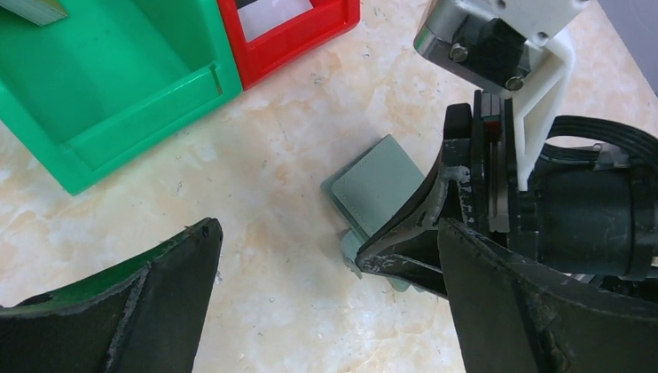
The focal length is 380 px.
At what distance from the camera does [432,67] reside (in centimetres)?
36.8

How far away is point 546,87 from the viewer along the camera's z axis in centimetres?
12.1

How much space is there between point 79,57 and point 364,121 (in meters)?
0.211

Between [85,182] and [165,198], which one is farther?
[165,198]

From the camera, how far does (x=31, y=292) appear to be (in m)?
0.213

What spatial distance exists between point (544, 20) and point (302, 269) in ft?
0.699

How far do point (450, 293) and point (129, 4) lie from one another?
0.284 meters

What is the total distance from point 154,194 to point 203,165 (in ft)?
0.121

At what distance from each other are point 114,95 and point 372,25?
228 millimetres

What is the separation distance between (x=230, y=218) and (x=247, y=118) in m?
0.077

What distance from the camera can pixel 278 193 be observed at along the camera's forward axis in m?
0.280

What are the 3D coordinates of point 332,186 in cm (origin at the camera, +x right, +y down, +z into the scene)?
(0.2, 0.0, 28.4)

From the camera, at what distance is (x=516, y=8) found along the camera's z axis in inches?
4.22

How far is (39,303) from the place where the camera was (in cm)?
7.1

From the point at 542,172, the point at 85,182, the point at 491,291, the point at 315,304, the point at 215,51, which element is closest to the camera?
the point at 491,291

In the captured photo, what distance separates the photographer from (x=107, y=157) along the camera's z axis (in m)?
0.211

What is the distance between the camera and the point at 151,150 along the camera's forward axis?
0.835ft

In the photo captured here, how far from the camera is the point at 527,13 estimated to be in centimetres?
10.7

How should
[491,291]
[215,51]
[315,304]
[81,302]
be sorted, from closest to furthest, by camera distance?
1. [81,302]
2. [491,291]
3. [215,51]
4. [315,304]

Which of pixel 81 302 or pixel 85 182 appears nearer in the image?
pixel 81 302

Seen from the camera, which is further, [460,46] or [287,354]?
[287,354]

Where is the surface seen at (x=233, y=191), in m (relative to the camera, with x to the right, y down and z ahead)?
(-0.067, 0.003, 0.268)

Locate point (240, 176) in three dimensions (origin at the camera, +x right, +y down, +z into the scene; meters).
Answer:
(-0.063, -0.007, 0.273)
